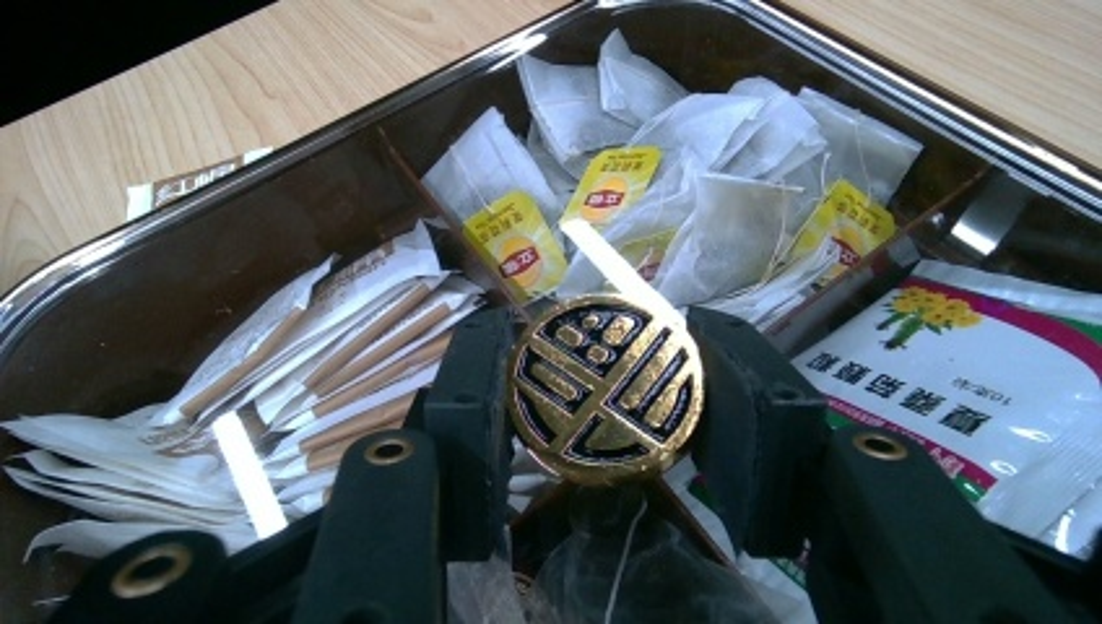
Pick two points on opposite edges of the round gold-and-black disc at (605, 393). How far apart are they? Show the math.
Actual size: about 3.0 cm
Edges: (605, 295), (605, 482)
Apparent size = 482 - 295 = 187 px
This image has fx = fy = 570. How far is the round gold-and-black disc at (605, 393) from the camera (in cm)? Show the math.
Depth = focal length * actual size / apparent size = 570 * 3.0 / 187 = 9.1 cm
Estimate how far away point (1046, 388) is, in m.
0.119
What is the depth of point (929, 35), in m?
0.260
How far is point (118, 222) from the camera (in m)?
0.255
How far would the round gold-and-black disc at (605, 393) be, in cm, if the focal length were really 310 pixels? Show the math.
Depth = focal length * actual size / apparent size = 310 * 3.0 / 187 = 5.0 cm
